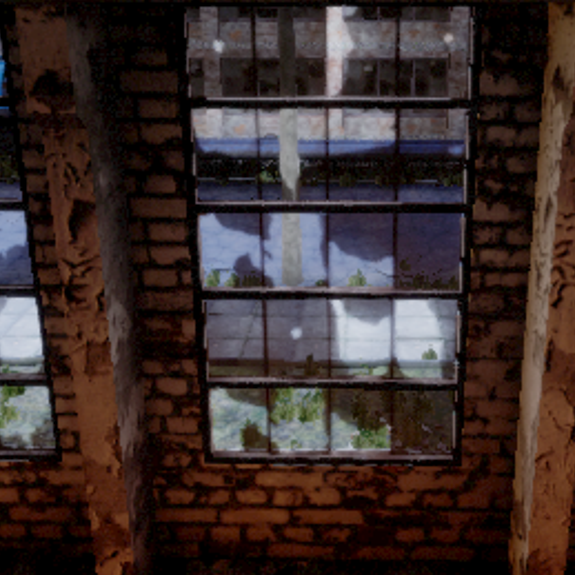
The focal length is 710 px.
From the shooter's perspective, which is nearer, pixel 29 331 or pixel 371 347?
pixel 371 347

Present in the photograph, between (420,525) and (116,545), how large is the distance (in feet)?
11.0

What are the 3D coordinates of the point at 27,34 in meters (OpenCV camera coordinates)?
(-2.08, -2.06, 5.71)

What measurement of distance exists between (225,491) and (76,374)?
2.46 meters

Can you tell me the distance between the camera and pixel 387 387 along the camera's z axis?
7.95 metres

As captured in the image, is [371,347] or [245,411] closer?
[245,411]

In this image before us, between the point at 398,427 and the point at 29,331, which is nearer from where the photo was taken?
the point at 398,427

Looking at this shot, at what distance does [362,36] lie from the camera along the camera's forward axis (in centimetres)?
2461

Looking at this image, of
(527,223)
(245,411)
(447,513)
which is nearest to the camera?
(527,223)

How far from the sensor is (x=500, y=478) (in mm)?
8263

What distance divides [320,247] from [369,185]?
599 cm

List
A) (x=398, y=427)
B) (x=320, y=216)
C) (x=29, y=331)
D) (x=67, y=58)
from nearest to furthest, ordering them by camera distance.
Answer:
1. (x=67, y=58)
2. (x=398, y=427)
3. (x=29, y=331)
4. (x=320, y=216)

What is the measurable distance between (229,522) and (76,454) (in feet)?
6.30

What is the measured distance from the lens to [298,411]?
39.7 feet

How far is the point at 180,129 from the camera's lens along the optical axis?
695 cm

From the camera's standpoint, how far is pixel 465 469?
826 cm

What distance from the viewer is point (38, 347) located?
15.0m

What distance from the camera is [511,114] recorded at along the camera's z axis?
6.51m

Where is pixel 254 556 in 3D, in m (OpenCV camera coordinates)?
(-0.34, 3.09, 9.06)

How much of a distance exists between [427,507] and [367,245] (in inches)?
447

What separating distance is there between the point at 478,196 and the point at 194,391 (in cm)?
375

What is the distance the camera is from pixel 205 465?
8.58 m

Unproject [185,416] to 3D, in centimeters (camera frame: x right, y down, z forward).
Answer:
(-109, 136, 833)
